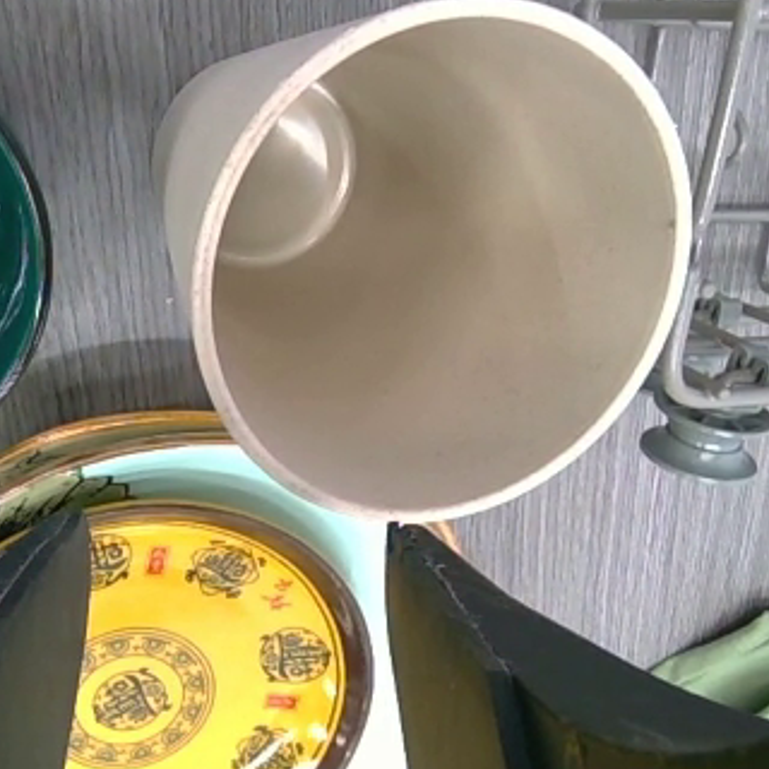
Which is the more faraway one, the beige cup or the small yellow patterned plate at (219, 707)?
The small yellow patterned plate
check: width of the beige cup < 4 centimeters? True or false?
False
How distant is the beige cup at (428, 231) from the small yellow patterned plate at (219, 707)?
16.6 centimeters
